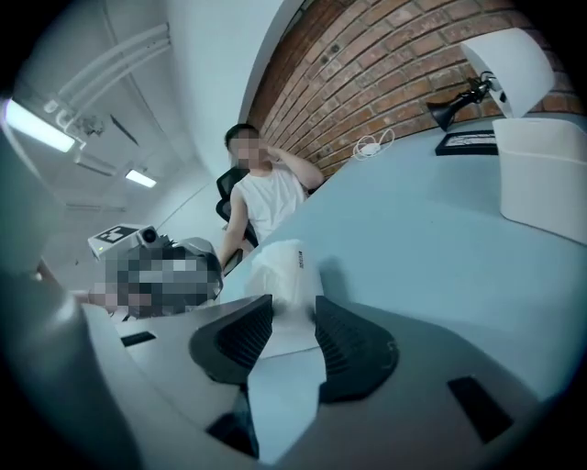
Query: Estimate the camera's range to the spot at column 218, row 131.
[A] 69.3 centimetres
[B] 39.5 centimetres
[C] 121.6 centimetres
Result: C
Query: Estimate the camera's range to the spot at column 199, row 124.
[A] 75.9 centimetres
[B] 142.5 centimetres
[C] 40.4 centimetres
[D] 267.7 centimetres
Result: B
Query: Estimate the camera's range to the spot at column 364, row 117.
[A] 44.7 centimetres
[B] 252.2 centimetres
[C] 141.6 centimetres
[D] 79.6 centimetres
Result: A
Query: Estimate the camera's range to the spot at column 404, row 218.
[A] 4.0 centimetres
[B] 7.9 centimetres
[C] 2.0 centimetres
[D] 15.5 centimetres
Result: D
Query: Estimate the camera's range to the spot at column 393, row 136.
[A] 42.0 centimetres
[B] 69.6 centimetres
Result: A
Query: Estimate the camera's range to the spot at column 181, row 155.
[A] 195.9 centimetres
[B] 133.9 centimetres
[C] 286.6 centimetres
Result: C
